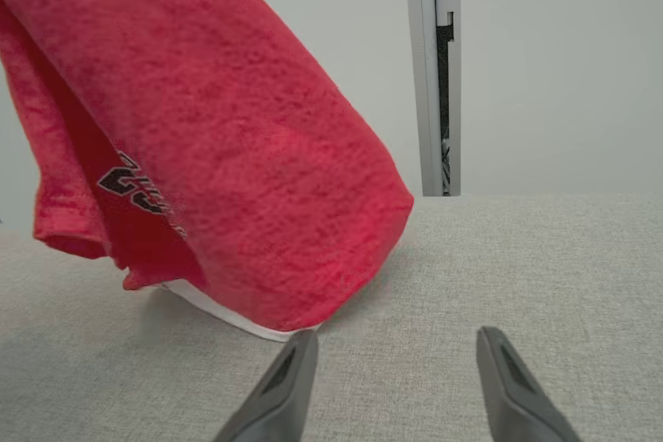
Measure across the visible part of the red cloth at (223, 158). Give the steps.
Real size ~ 15.6 cm
Endpoints: (36, 158), (390, 158)
Apparent size = 390 - 36 = 354 px
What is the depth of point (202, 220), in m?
0.180
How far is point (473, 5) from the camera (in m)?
0.499
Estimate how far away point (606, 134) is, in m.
0.557
